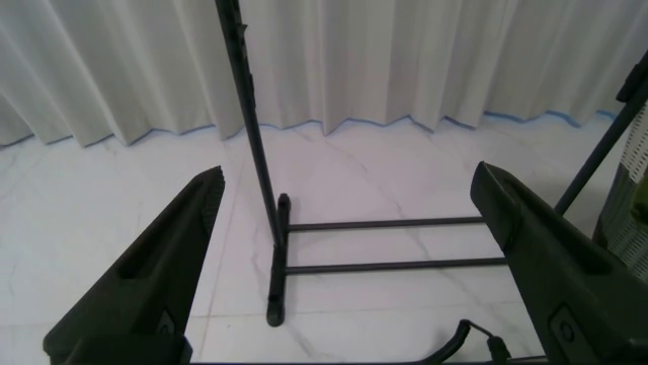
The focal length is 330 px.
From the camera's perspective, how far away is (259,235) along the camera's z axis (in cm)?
96.3

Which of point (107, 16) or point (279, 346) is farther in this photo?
point (107, 16)

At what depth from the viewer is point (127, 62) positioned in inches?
45.78

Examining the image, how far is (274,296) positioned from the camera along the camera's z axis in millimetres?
776

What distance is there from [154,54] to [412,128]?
3.253 feet

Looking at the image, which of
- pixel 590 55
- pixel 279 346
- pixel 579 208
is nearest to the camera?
pixel 279 346

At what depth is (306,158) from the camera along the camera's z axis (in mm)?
1211

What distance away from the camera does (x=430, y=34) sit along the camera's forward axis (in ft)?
3.631

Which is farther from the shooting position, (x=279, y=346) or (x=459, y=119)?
(x=459, y=119)

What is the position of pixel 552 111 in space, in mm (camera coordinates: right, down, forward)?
(975, -303, 1354)

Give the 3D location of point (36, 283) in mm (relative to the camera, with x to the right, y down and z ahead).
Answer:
(-749, 266, 872)

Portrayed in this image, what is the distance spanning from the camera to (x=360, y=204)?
1037 mm

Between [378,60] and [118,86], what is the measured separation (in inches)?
36.95

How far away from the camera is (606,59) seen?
1.130 meters

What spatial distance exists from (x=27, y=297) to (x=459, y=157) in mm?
1358

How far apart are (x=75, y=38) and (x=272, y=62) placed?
62.5cm

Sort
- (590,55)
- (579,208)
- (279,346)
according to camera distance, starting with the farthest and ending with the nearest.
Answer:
(590,55), (579,208), (279,346)

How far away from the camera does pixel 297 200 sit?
41.66 inches

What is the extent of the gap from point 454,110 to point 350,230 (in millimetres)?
701

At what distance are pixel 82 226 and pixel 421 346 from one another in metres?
1.022

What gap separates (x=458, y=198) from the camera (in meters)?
1.039

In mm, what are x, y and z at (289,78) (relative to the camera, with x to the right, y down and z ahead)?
(-109, -385, 1209)
